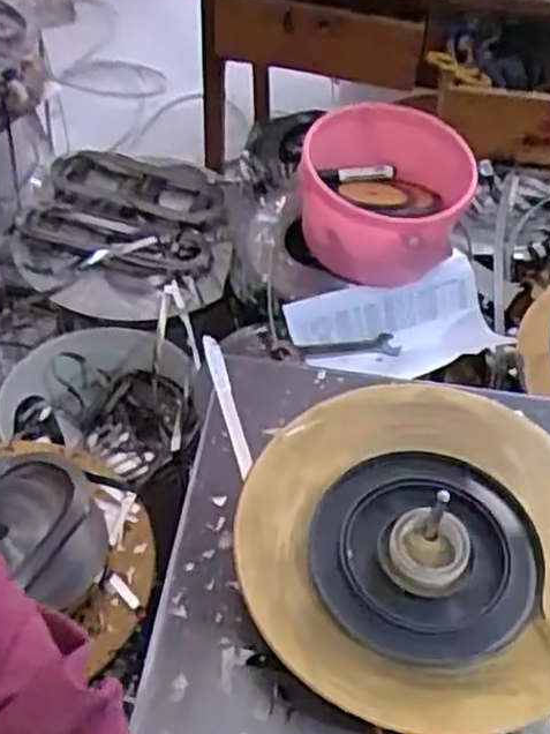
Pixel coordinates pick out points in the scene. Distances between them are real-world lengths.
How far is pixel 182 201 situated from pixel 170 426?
0.406 meters

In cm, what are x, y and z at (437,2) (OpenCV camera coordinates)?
(23.2, -51.4, 120.2)

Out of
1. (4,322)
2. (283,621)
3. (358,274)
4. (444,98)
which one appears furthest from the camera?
(4,322)

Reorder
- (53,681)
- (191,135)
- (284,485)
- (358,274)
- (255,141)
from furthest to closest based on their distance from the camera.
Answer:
1. (191,135)
2. (255,141)
3. (358,274)
4. (284,485)
5. (53,681)

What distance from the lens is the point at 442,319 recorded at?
1.087 m

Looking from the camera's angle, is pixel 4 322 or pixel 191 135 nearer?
pixel 4 322

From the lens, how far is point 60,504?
0.968 m

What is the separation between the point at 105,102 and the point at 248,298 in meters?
1.082

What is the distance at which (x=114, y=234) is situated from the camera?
1.326m

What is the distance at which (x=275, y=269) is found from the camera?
1080mm

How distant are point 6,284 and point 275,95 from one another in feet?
2.482

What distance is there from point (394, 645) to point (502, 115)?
0.893 metres

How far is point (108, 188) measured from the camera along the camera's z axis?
137.5cm

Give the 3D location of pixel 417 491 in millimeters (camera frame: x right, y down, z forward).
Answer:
(110, 95, 619)

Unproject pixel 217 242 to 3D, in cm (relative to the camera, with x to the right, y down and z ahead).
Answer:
(-9.3, -20.0, 136.5)

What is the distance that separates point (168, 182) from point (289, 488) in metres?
0.919

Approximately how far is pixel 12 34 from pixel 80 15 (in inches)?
28.95

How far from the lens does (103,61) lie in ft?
6.994

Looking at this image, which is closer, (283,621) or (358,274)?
(283,621)

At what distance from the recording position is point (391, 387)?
705 millimetres

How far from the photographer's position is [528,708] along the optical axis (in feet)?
1.728

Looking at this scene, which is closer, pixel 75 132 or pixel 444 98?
pixel 444 98

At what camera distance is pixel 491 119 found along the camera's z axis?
122.2 centimetres
